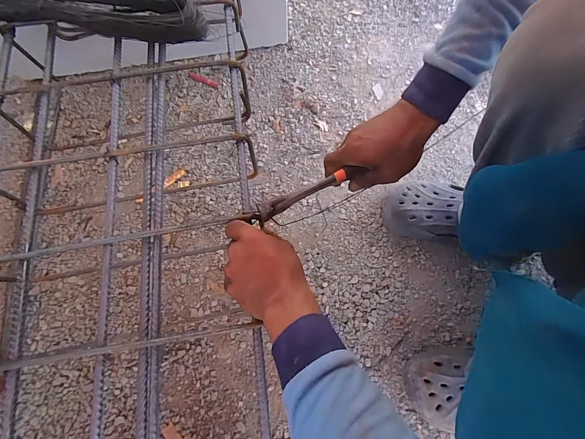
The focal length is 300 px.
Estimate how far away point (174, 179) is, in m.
0.594
